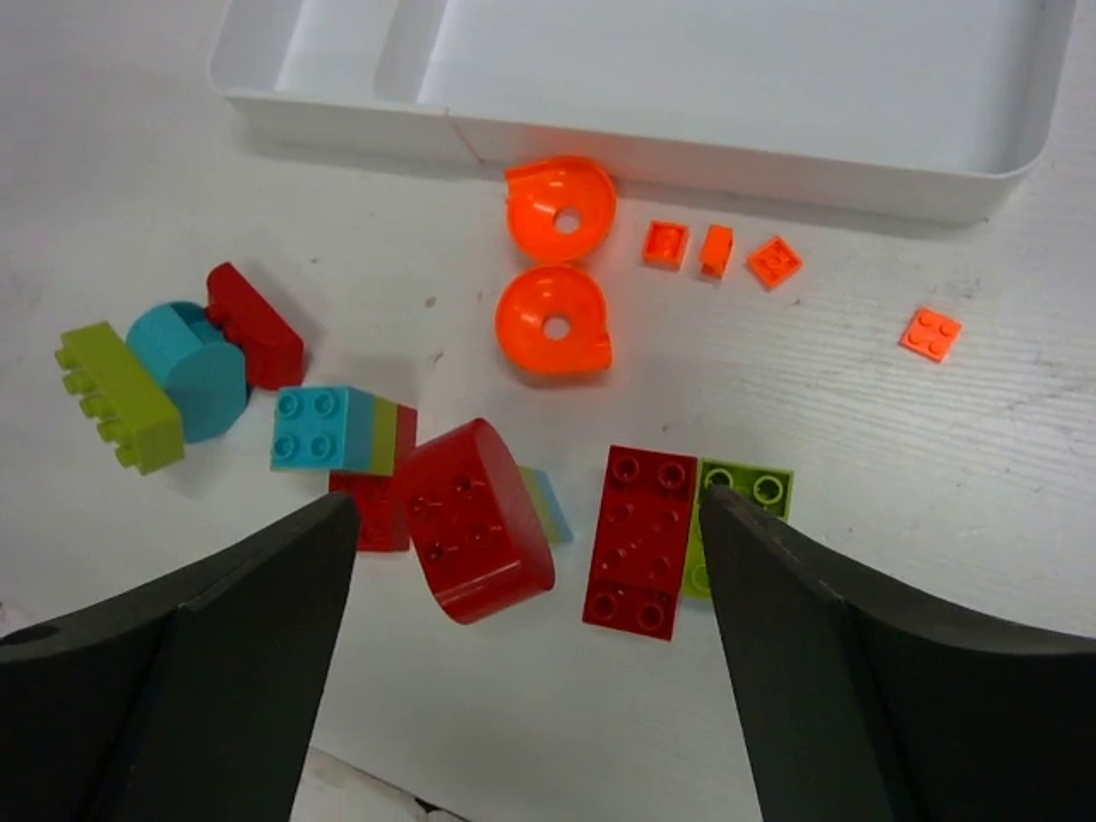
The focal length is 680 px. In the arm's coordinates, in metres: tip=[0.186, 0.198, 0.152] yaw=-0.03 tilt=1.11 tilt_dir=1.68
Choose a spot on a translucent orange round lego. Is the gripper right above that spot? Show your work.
Translucent orange round lego: at (560, 206)
Where the gripper would land: (612, 525)
Gap right in the image: about -0.022 m
Gap up in the image: about 0.138 m
Image right, in the arm's axes = (cos(yaw), sin(yaw)) = (cos(-0.03), sin(-0.03)) = (1.000, -0.030)
Image up, in the arm's axes = (-sin(yaw), cos(yaw)) = (0.030, 1.000)
Move = gap right * image right + gap up * image up = -0.022 * (1.000, -0.030) + 0.138 * (0.030, 1.000) = (-0.018, 0.139) m
New position = tip + move = (0.186, 0.198) + (-0.018, 0.139) = (0.168, 0.337) m
Length of the move = sqrt((-0.018)^2 + 0.139^2) = 0.140 m
Lined up (within 0.02 m)? 0.140 >= 0.02, so no
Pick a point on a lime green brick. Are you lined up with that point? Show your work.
Lime green brick: at (131, 406)
Where the gripper would land: (612, 525)
Gap right in the image: about -0.192 m
Gap up in the image: about 0.050 m
Image right, in the arm's axes = (cos(yaw), sin(yaw)) = (cos(-0.03), sin(-0.03)) = (1.000, -0.030)
Image up, in the arm's axes = (-sin(yaw), cos(yaw)) = (0.030, 1.000)
Move = gap right * image right + gap up * image up = -0.192 * (1.000, -0.030) + 0.050 * (0.030, 1.000) = (-0.191, 0.056) m
New position = tip + move = (0.186, 0.198) + (-0.191, 0.056) = (-0.005, 0.254) m
Length of the move = sqrt((-0.191)^2 + 0.056^2) = 0.199 m
Lined up (within 0.02 m)? 0.199 >= 0.02, so no
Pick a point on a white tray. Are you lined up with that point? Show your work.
White tray: at (887, 107)
Where the gripper would land: (612, 525)
Gap right in the image: about 0.112 m
Gap up in the image: about 0.165 m
Image right, in the arm's axes = (cos(yaw), sin(yaw)) = (cos(-0.03), sin(-0.03)) = (1.000, -0.030)
Image up, in the arm's axes = (-sin(yaw), cos(yaw)) = (0.030, 1.000)
Move = gap right * image right + gap up * image up = 0.112 * (1.000, -0.030) + 0.165 * (0.030, 1.000) = (0.117, 0.162) m
New position = tip + move = (0.186, 0.198) + (0.117, 0.162) = (0.303, 0.360) m
Length of the move = sqrt(0.117^2 + 0.162^2) = 0.200 m
Lined up (within 0.02 m)? 0.200 >= 0.02, so no
